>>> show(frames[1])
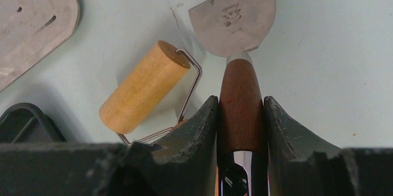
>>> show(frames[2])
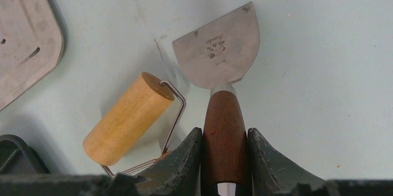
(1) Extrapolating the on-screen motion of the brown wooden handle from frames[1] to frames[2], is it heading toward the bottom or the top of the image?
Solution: the bottom
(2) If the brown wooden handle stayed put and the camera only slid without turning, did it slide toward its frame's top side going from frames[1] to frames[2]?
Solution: yes
